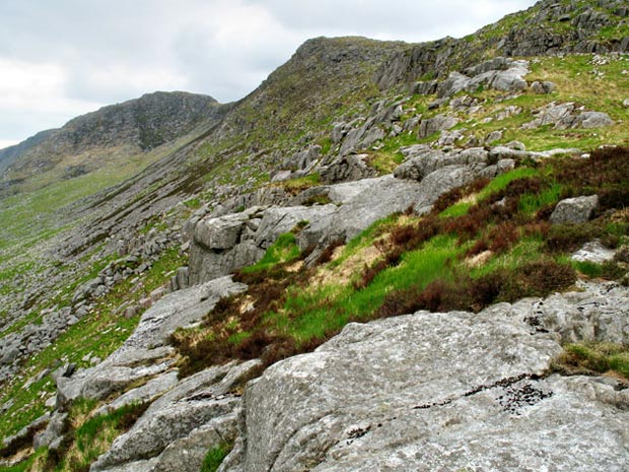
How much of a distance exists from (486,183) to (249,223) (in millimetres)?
17730

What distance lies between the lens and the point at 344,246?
17.7 metres

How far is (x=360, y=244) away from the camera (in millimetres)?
16172

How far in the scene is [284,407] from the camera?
5.64 metres

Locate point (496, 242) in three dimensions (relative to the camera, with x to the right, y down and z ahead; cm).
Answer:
(458, 15, 992)

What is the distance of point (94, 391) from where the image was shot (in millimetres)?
12602

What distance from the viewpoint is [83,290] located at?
4047 cm

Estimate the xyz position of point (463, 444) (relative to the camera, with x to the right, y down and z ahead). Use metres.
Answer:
(1.54, 2.16, 4.09)

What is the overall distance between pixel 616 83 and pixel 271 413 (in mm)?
39645

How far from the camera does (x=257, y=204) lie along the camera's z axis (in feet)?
128

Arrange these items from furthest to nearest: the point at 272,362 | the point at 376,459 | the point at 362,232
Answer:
the point at 362,232, the point at 272,362, the point at 376,459

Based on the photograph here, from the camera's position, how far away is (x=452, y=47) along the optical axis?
7894 centimetres

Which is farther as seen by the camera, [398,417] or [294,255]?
[294,255]

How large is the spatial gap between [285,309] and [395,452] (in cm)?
923

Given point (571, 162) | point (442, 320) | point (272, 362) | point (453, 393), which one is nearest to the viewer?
point (453, 393)

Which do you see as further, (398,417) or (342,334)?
(342,334)

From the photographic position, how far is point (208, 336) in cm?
1351

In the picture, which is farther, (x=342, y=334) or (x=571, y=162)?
(x=571, y=162)

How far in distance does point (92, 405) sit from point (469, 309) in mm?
11311

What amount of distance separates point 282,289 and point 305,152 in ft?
164

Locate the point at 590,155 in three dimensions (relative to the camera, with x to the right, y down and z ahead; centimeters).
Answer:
(940, -273, 1341)

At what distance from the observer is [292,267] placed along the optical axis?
19312 millimetres

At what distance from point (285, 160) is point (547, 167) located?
190 ft
